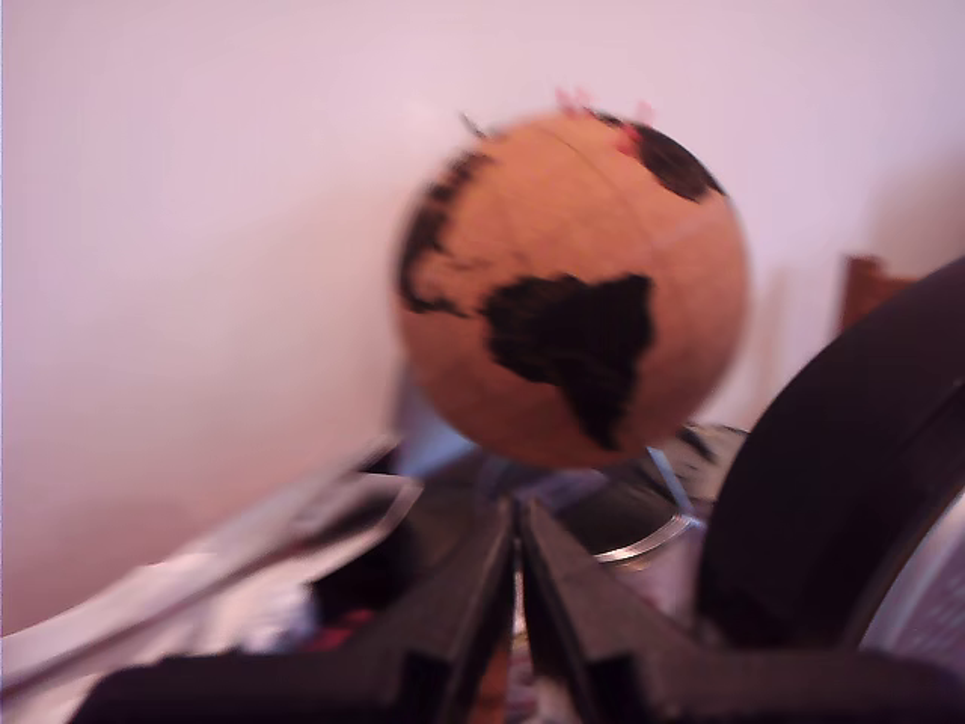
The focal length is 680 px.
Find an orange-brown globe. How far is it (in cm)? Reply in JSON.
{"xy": [575, 267], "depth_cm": 37.5}
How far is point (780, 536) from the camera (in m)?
0.171
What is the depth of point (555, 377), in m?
0.388
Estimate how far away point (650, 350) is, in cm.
38.5
